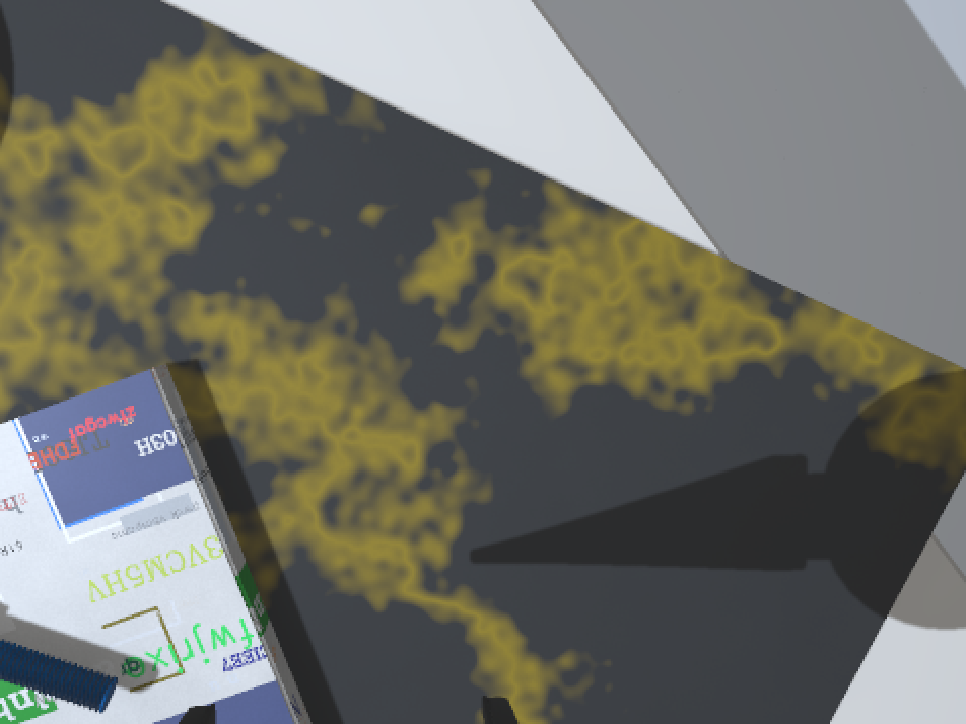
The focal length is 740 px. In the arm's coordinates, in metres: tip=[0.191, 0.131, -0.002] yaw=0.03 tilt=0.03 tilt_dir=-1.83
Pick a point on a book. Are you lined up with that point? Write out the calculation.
Book: pixel (78, 581)
Going straight down, the gripper lands at: (363, 576)
Offset right in the picture ≈ -0.081 m
Offset up in the picture ≈ 0.005 m
Picture right, in the arm's axes = (cos(yaw), sin(yaw)) = (cos(0.03), sin(0.03)) = (1.000, 0.030)
Picture up, in the arm's axes = (-sin(yaw), cos(yaw)) = (-0.030, 1.000)
Move = offset right × picture right + offset up × picture up = -0.081 × (1.000, 0.030) + 0.005 × (-0.030, 1.000) = (-0.081, 0.003) m
New position = tip + move = (0.191, 0.131) + (-0.081, 0.003) = (0.110, 0.134) m
Length of the move = √((-0.081)² + 0.003²) = 0.081 m
Lined up (within 0.02 m)? 0.081 ≥ 0.02, so no
